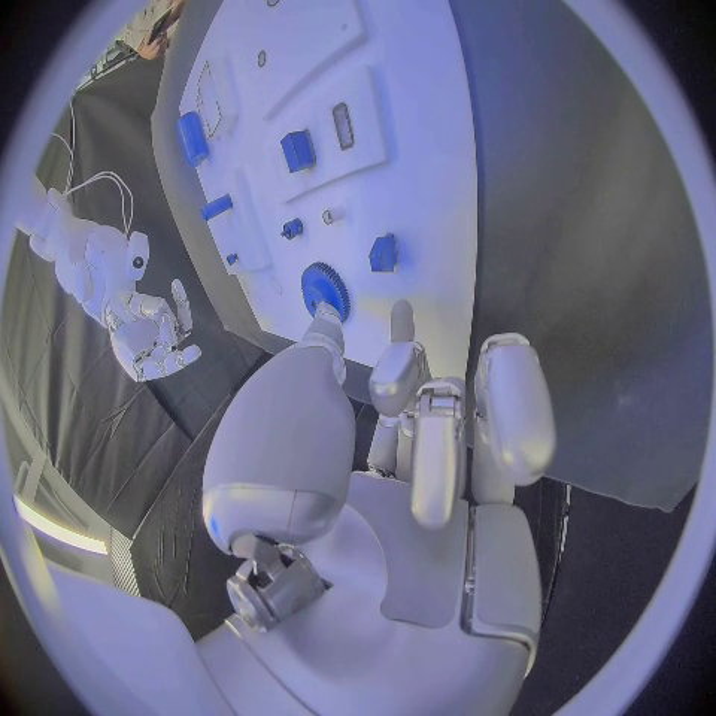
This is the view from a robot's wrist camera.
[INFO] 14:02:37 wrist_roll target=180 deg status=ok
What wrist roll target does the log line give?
The wrist roll target is 180 degrees.
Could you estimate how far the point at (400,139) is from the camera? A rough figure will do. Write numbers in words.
nine centimetres
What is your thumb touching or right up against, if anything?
A blue toothed gear
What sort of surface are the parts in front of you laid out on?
They are on a pale, white-looking board or tabletop with raised panels.
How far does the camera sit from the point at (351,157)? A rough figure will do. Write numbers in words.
eleven centimetres
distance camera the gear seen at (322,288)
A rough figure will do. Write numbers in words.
nineteen centimetres
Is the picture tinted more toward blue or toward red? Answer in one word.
Blue
